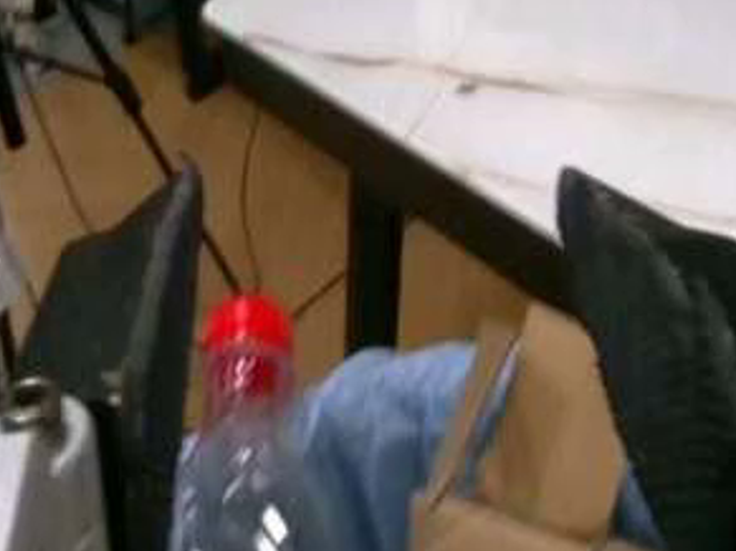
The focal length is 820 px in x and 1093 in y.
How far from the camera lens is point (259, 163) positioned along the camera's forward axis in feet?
6.838

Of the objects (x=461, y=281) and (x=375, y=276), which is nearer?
(x=375, y=276)

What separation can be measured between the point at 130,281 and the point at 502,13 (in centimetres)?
43.9

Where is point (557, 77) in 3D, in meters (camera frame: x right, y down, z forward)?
(0.100, -0.080, 0.442)

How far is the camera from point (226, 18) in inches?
22.61

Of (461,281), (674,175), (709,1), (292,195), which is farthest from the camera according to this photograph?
(292,195)

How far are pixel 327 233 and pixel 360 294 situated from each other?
1167mm

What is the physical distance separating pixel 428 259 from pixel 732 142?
51.03 inches

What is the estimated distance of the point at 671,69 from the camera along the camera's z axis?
0.429m

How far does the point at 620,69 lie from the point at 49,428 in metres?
0.401

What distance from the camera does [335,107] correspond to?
0.474m

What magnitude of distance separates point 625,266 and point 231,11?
0.504 m

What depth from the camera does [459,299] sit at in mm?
1569

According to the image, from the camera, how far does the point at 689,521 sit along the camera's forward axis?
0.339ft

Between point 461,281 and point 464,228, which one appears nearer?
point 464,228

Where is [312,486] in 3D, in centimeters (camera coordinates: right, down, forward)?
(-1.5, 4.1, 22.0)

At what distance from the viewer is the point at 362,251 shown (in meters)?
0.647

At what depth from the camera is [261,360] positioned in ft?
0.804

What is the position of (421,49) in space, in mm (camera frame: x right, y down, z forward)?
(31, -102, 491)

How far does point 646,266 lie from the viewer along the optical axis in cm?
11.4

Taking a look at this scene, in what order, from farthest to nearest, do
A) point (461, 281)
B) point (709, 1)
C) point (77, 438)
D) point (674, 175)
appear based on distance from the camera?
point (461, 281), point (709, 1), point (674, 175), point (77, 438)

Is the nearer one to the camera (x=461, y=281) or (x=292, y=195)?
(x=461, y=281)

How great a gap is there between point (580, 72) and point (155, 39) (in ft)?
8.463
